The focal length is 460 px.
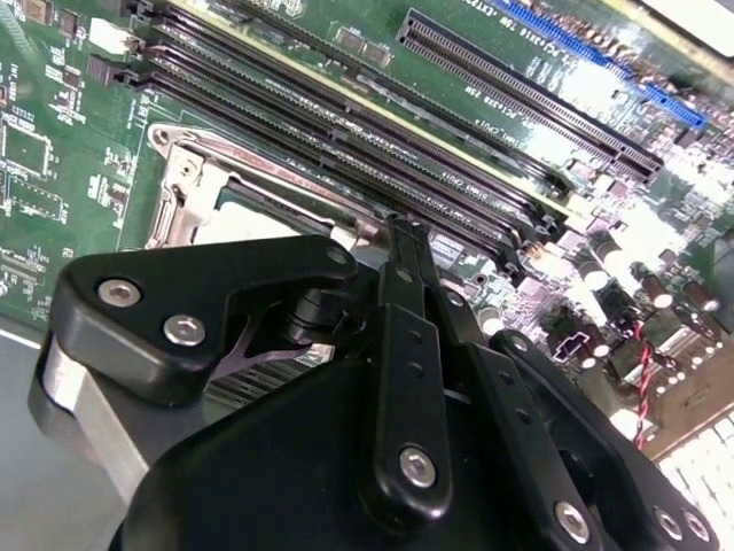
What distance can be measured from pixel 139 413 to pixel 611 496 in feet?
0.285

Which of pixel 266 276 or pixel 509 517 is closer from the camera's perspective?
pixel 509 517

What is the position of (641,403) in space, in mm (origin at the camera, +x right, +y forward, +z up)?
(94, 152, -44)

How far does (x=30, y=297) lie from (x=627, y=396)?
0.255 metres

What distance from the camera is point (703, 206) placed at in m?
0.152

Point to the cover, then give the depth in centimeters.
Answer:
(182, 194), 16.4 centimeters

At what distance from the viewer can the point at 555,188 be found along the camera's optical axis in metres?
0.135

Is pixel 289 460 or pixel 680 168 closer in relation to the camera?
pixel 289 460

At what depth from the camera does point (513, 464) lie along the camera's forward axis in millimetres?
73

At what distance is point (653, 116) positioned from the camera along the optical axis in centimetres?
13.8

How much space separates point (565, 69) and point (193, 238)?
13.7 centimetres

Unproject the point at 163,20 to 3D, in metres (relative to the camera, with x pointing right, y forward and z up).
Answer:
(-0.059, 0.131, 0.074)

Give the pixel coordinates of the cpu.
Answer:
(248,225)

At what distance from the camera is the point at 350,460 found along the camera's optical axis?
0.068 metres

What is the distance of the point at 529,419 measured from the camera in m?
0.084

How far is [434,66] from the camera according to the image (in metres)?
0.136

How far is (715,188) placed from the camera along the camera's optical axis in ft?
0.489

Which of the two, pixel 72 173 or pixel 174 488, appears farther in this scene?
pixel 72 173

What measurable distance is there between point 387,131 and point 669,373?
140mm
